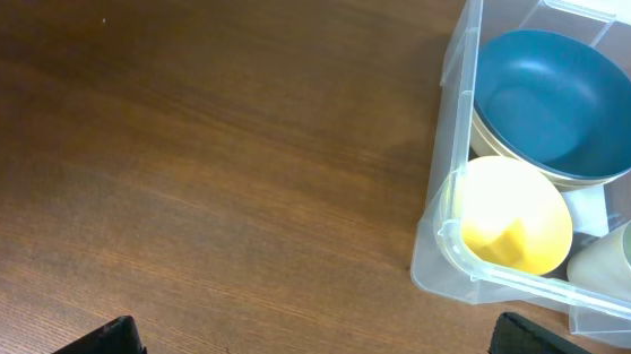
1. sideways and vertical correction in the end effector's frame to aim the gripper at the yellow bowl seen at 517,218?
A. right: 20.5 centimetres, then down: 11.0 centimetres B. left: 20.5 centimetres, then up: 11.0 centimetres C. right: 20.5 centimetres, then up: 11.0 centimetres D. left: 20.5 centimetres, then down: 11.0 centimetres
A. right: 20.5 centimetres, then down: 11.0 centimetres
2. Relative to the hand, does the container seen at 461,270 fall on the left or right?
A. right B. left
A. right
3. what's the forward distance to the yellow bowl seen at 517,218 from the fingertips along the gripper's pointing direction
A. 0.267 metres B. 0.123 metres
A. 0.267 metres
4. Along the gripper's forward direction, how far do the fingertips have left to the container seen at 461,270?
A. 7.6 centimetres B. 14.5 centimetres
B. 14.5 centimetres
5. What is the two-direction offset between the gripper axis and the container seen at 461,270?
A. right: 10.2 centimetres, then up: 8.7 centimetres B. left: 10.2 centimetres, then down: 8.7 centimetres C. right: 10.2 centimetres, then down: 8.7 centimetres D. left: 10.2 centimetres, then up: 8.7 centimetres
C. right: 10.2 centimetres, then down: 8.7 centimetres
